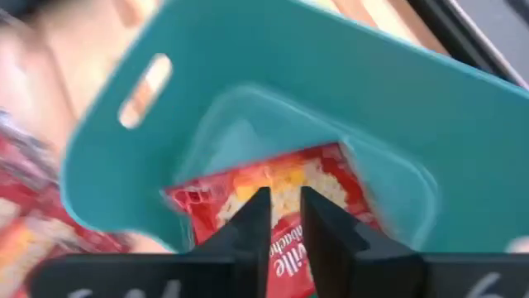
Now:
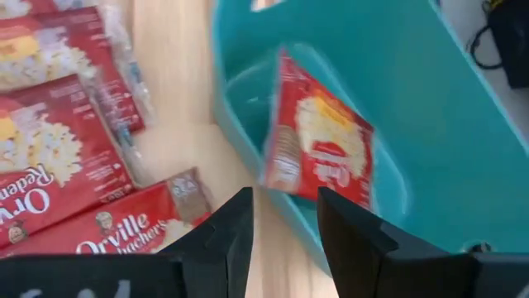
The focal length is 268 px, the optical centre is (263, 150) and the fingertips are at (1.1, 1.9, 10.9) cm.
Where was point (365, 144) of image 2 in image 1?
[335, 173]
